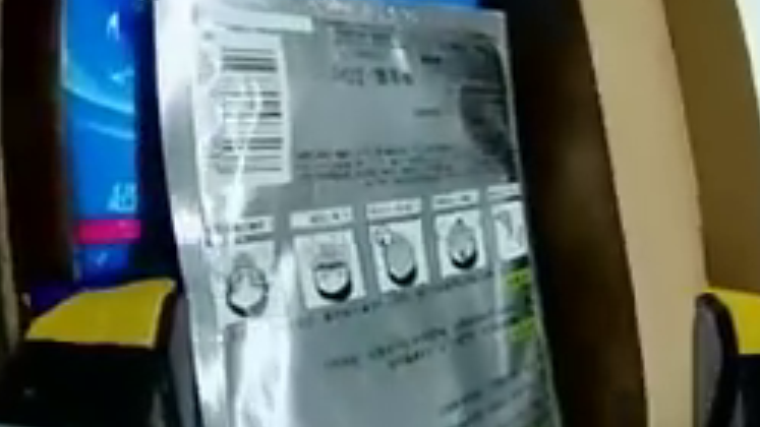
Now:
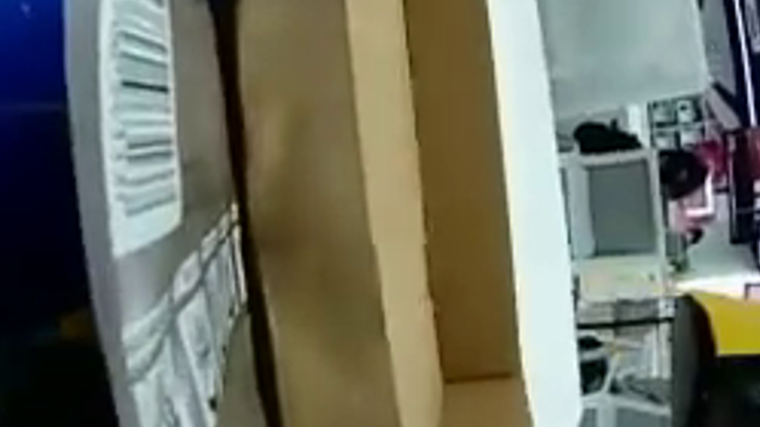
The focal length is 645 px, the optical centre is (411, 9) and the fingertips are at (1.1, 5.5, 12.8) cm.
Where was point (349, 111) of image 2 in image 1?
[595, 117]
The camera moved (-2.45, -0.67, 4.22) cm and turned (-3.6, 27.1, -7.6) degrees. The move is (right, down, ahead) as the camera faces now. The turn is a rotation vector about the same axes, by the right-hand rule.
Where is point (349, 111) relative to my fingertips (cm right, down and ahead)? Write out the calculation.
Match in image 1: (595, 117)
Lens distortion: too large to triangulate
Depth by eye ≈ 14.3 cm
Right of the camera = (x - centre x) * depth / focal length = (349 - 411) * 14.3 / 645 = -1.4 cm
Down from the camera = (y - centre y) * depth / focal length = (111 - 9) * 14.3 / 645 = 2.3 cm
From the fingertips = (right, down, depth) - fingertips = (-1.4, 2.3, 14.3) - (1.1, 5.5, 12.8) = (-2.5, -3.2, 1.5) cm
Would closing now pinch that exact spot? no
